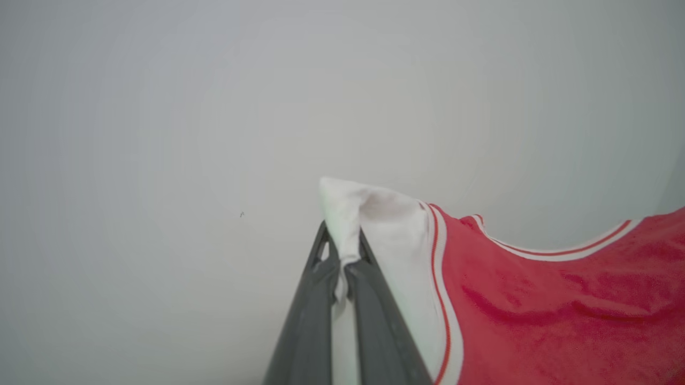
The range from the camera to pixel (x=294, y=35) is 14.6 inches.
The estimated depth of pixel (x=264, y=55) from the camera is 14.5 inches.
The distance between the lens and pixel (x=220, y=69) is 14.3 inches.
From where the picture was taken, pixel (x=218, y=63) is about 14.2 inches away.
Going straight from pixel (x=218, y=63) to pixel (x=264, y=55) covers 2.5 inches.
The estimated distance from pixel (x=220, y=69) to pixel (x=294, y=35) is 4.5 inches.
